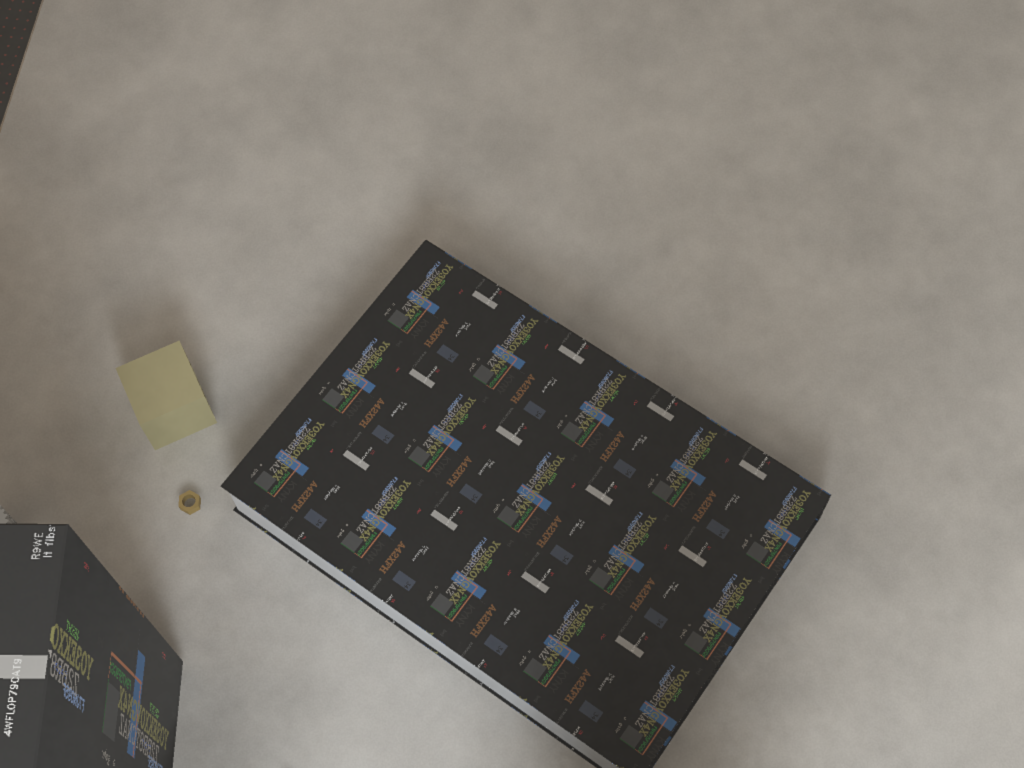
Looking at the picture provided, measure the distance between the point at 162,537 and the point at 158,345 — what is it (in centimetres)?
10.2

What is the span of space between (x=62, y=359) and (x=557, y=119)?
0.29 m

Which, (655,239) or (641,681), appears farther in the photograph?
(655,239)

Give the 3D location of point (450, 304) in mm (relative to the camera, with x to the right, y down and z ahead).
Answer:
(-30, -38, 776)

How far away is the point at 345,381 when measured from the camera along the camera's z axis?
2.494ft

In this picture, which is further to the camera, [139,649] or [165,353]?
[165,353]

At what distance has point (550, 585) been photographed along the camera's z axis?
718 millimetres

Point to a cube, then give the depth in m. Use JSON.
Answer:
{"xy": [166, 395], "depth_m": 0.760}

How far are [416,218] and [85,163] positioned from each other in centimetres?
18.0

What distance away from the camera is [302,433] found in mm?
750

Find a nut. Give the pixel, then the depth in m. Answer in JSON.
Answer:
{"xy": [187, 496], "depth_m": 0.771}

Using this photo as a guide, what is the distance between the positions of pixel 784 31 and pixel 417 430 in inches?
12.42

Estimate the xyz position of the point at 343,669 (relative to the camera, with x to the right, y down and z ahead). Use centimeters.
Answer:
(-7.8, 13.1, 73.9)

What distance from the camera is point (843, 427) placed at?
783 millimetres

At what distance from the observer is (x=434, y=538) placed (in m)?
0.73

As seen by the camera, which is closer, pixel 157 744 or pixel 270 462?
pixel 157 744

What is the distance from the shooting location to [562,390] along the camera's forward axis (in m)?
0.76

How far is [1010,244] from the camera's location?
2.697 feet

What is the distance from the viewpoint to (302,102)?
0.86 m
